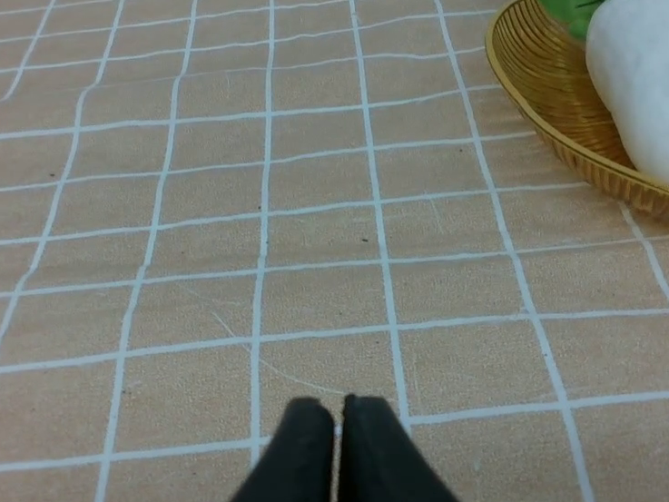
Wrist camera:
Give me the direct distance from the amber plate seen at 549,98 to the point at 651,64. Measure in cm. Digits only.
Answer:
6.6
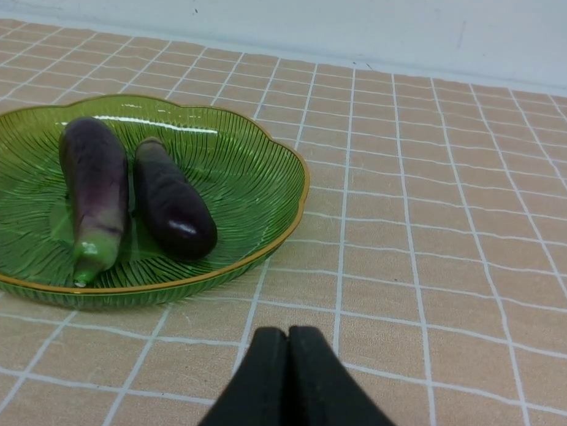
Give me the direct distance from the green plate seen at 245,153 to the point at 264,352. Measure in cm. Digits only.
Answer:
35.9
